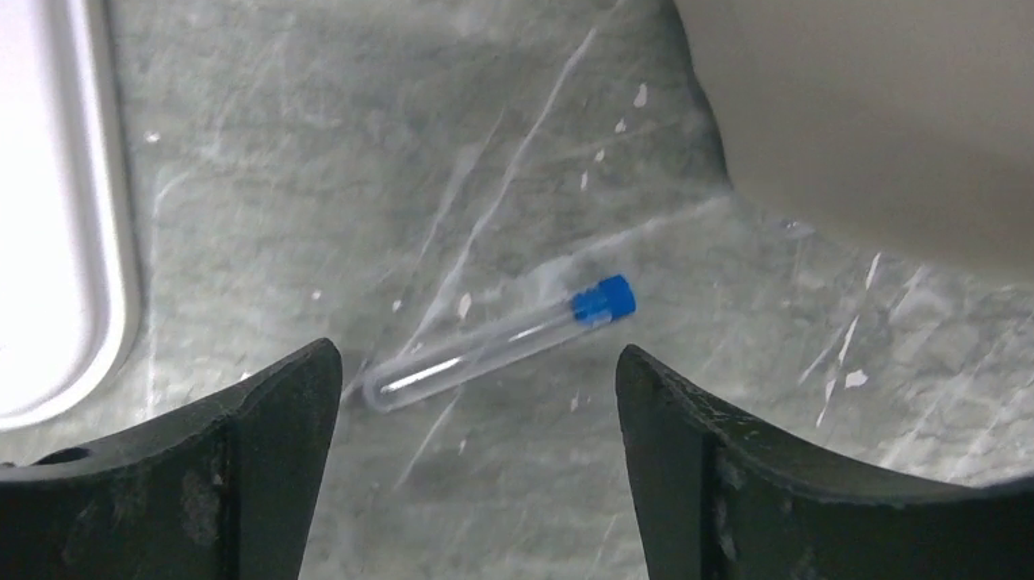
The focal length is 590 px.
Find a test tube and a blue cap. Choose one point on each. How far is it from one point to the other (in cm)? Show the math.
Test tube: at (424, 373), depth ≈ 17.8 cm
Blue cap: at (604, 303), depth ≈ 17.6 cm
Gap across the image ≈ 5.8 cm
Depth gap = 17.8 - 17.6 = 0.2 cm
Straight-line distance = sqrt(gap across the image^2 + depth gap^2) = sqrt(5.8^2 + 0.2^2) = 5.8 cm
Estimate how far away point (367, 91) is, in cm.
16.1
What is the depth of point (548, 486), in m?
0.193
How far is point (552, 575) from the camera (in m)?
0.199
